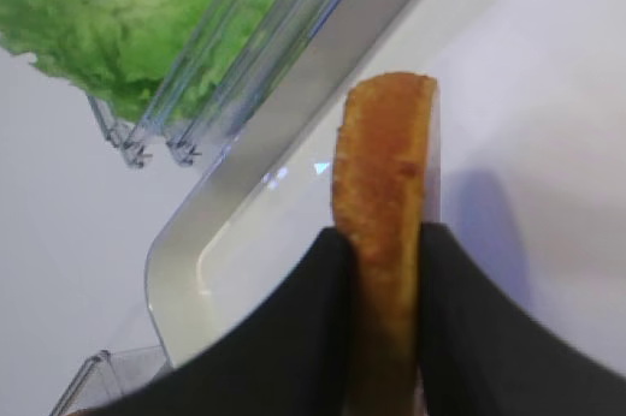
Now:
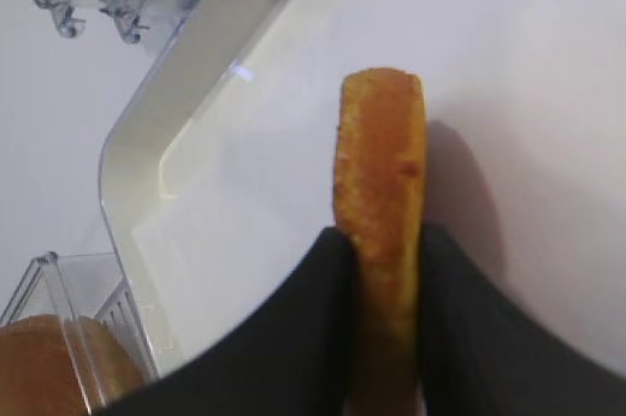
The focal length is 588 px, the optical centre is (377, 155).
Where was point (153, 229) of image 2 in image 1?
[193, 322]
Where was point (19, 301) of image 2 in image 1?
[71, 397]
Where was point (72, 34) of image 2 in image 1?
[140, 166]
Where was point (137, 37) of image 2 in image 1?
[191, 162]
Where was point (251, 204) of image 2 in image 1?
hidden
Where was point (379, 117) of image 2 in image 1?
moved
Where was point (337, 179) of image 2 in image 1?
moved
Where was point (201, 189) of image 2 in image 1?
[239, 284]
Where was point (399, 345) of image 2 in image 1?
moved
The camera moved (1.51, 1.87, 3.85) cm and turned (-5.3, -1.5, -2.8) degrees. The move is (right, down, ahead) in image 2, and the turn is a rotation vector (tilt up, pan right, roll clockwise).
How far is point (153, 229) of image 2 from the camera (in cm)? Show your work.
Match in image 1: (193, 322)
Lens distortion: small
Corrected for the turn = (193, 322) rotated by (5.3, 1.5, 2.8) degrees = (207, 255)
Shift in x = 207 − 153 = 54 px
Pixels from centre = 207 − 377 = -170 px
Depth = (focal length × move right − pixels from centre × move ahead) / shift = (588 × 1.51 − (-170) × 3.85) / 54 = (887.88 − (-654.5)) / 54 = 1542.38 / 54 = 28.6 cm
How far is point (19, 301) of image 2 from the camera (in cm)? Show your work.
Match in image 1: (71, 397)
Lens distortion: small
Corrected for the turn = (71, 397) rotated by (5.3, 1.5, 2.8) degrees = (90, 319)
Shift in x = 90 − 19 = 71 px
Pixels from centre = 90 − 377 = -287 px
Depth = (focal length × move right − pixels from centre × move ahead) / shift = (588 × 1.51 − (-287) × 3.85) / 71 = (887.88 − (-1104.95)) / 71 = 1992.83 / 71 = 28.1 cm
